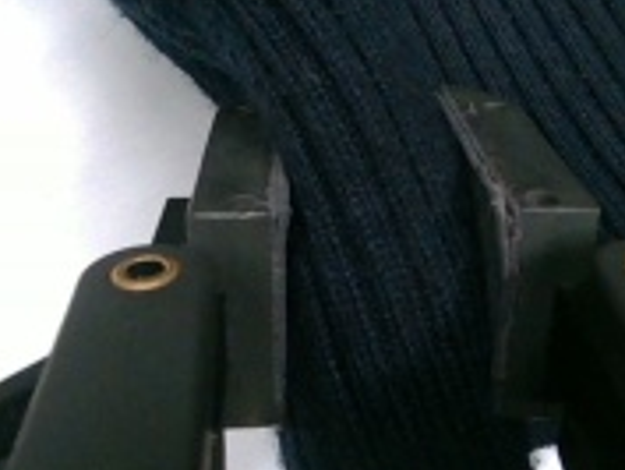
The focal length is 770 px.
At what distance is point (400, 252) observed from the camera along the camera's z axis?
9.7 cm

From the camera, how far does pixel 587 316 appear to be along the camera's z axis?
0.252 ft

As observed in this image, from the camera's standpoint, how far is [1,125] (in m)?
0.137

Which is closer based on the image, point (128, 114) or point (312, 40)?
point (312, 40)

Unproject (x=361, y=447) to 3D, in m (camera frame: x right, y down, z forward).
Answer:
(0.006, 0.027, 0.099)

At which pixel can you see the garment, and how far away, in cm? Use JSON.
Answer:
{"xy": [386, 312], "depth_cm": 9.7}

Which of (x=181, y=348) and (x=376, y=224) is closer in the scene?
(x=181, y=348)

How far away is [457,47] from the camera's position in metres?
0.111

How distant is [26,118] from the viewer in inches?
5.39

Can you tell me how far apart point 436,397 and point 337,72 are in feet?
0.144

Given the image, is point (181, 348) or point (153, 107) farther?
point (153, 107)

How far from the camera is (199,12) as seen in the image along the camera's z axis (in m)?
0.099

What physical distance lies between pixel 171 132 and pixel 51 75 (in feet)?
0.077

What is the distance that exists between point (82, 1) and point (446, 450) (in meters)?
0.098

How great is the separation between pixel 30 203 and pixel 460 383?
0.274 ft

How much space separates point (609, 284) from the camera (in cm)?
7.6

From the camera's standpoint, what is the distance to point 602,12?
0.119 meters

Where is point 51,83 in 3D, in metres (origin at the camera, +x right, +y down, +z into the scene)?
(-0.047, -0.027, 0.137)
